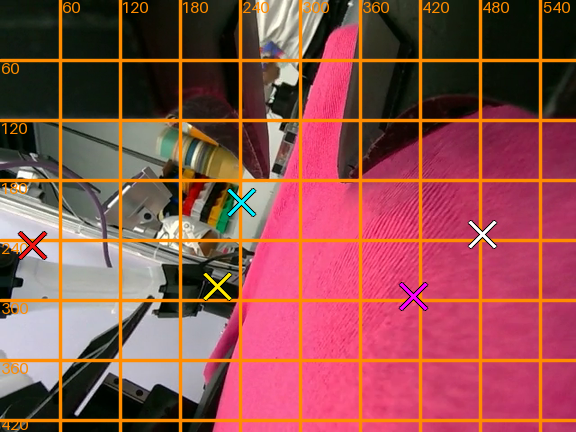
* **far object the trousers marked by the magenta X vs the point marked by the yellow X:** The point marked by the yellow X.
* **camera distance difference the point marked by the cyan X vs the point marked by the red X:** 141.5 in.
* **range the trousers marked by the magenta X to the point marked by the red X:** 39.8 in.
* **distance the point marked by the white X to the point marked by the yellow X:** 22.8 in.
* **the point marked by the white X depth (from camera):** 3.3 in.
